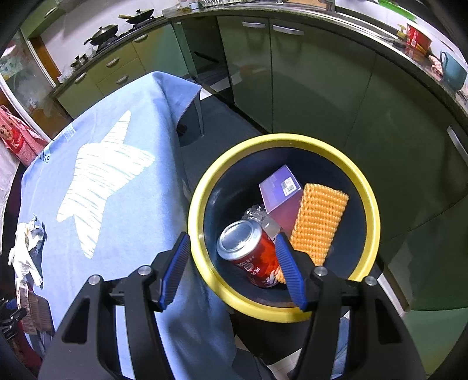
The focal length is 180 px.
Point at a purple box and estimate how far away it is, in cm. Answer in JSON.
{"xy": [281, 196], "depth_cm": 22.4}
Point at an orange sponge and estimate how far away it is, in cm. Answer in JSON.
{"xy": [319, 222], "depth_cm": 20.2}
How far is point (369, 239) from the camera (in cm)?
15.9
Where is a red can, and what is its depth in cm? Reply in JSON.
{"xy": [251, 251], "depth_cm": 19.5}
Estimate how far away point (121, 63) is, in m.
1.057
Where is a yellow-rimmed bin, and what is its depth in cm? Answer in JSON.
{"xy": [371, 205], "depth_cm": 17.0}
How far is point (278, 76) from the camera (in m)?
0.608
